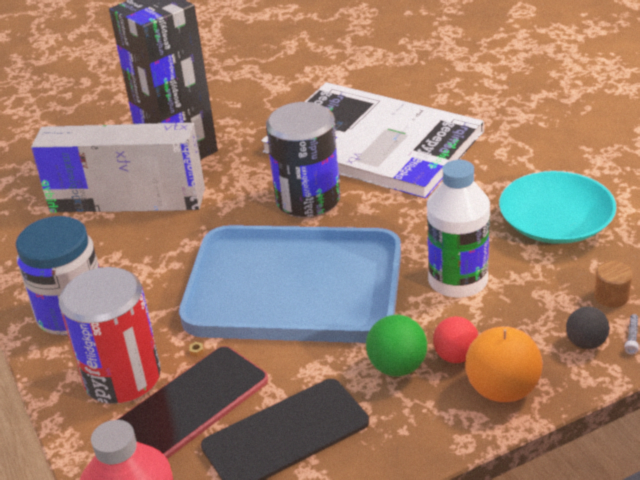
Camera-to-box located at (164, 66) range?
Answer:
4.0 ft
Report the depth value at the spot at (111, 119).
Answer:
4.7 ft
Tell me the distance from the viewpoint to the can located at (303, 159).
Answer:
3.8 ft
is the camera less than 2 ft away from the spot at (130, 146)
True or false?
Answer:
false
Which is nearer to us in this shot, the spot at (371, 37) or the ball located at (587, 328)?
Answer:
the ball located at (587, 328)
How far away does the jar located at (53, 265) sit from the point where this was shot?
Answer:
3.4 ft
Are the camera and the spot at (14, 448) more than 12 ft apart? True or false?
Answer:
false
